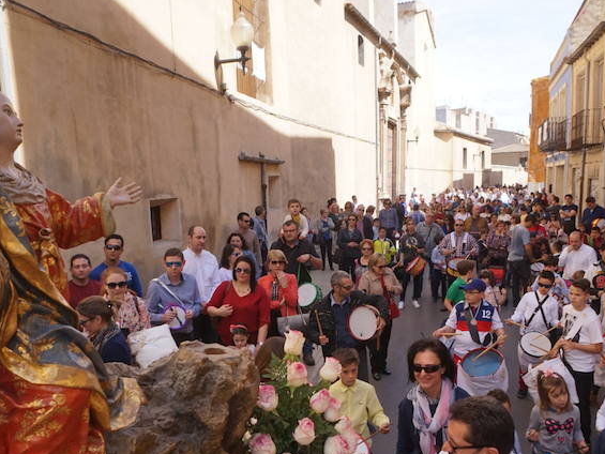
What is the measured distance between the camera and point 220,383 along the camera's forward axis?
2.18 meters

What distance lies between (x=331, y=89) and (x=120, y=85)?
12.2 metres

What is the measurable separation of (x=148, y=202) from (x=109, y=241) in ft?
9.45

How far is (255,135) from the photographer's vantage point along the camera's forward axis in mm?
13125

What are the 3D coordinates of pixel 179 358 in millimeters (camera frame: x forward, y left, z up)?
(2408, 560, -599)

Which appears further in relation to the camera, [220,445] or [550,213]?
[550,213]

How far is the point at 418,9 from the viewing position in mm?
34478

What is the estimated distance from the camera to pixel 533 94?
39.5 meters

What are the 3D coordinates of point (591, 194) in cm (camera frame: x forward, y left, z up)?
(1925, -1044, 116)

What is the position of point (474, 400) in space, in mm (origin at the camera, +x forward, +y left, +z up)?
(2288, -756, -763)

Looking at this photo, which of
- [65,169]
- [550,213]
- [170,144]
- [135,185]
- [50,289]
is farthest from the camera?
[550,213]

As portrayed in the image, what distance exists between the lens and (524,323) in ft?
18.9

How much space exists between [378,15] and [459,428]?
105 feet

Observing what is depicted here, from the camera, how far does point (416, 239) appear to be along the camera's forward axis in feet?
36.0

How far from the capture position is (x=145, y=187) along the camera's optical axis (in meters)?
8.31

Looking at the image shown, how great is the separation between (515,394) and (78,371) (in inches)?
222

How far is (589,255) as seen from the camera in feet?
25.4

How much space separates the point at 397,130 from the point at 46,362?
99.3ft

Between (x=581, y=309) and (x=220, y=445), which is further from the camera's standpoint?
(x=581, y=309)

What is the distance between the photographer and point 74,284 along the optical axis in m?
5.22

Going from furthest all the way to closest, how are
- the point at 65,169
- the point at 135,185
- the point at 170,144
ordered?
the point at 170,144 > the point at 65,169 > the point at 135,185

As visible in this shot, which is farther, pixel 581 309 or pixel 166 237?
pixel 166 237

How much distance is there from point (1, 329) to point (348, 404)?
2.53m
